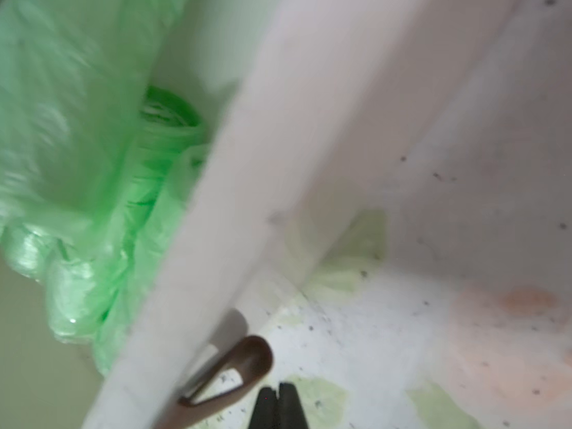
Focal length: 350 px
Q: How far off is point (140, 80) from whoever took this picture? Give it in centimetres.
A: I'd estimate 8.7 centimetres.
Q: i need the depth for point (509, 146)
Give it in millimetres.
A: Roughly 93 millimetres.
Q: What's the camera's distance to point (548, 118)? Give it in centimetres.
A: It's roughly 8.8 centimetres from the lens.
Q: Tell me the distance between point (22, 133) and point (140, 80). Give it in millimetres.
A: Looks like 29 millimetres.
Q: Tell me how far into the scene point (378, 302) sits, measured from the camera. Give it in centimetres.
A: 12.3 centimetres.
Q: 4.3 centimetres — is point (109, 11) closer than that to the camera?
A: No
